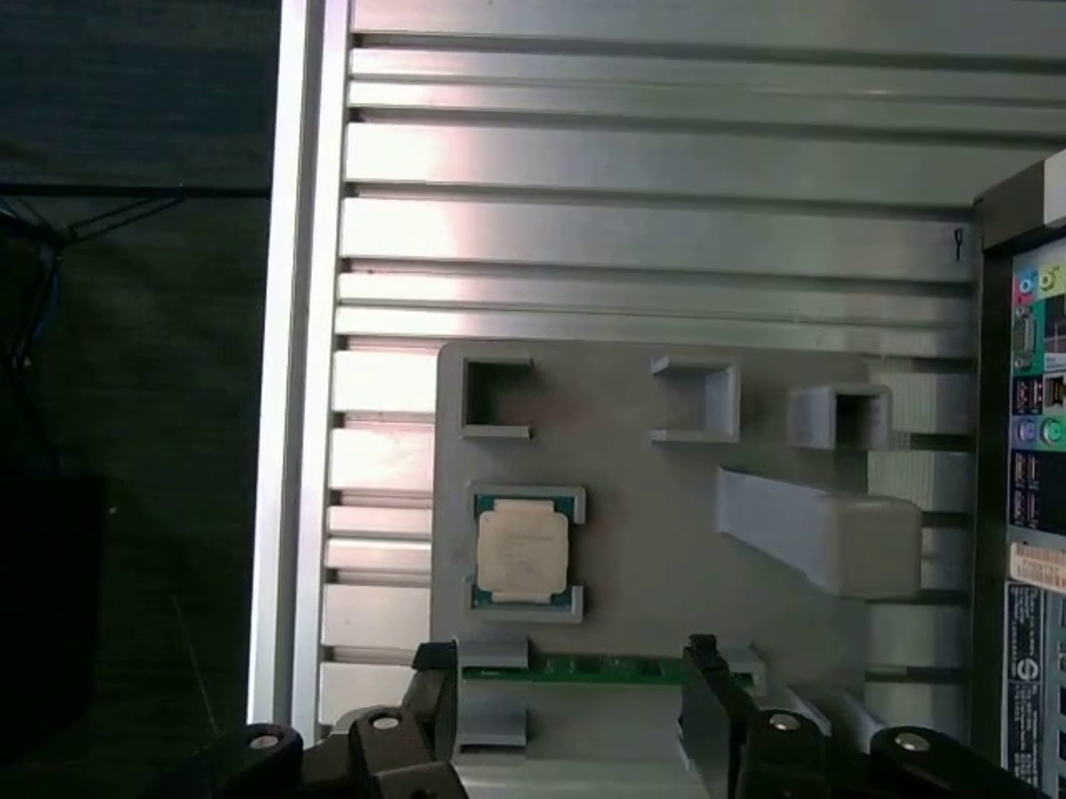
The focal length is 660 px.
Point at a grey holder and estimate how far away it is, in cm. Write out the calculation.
Pixel: (838, 415)
Opposite edges: (790, 416), (890, 416)
Apparent size = 890 − 790 = 100 px
Physical size ≈ 4.6 cm
Distance = focal length × physical size / apparent size = 660 × 4.6 / 100 = 30.4 cm
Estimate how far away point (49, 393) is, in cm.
120.7
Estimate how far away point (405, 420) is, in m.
0.342
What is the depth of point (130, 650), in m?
1.189
